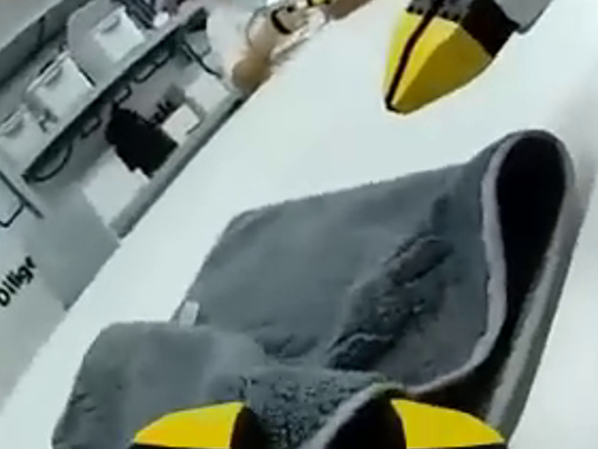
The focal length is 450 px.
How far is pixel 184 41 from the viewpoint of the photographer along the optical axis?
2.945 meters

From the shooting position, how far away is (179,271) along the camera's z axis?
0.535 metres

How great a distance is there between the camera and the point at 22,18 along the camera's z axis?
240.6 centimetres

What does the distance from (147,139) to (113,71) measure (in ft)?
1.858

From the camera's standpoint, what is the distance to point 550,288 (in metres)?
0.157

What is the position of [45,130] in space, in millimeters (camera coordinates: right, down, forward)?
(-1373, -493, 2131)

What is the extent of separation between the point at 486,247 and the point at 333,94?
49.2 centimetres

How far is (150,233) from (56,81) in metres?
1.674

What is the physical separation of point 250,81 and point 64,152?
1733 millimetres

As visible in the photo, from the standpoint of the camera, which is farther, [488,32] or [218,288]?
[218,288]

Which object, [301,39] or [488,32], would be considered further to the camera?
[301,39]

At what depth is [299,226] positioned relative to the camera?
1.152ft

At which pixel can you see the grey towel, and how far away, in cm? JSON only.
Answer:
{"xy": [369, 284], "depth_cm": 20.6}

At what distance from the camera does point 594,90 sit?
21.7 centimetres

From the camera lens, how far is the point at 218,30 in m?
1.592

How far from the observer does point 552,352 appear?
14.1 cm

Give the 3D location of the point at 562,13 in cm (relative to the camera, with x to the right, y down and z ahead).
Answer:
(22.5, -17.9, 30.8)

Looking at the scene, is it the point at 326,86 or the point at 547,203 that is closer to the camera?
the point at 547,203
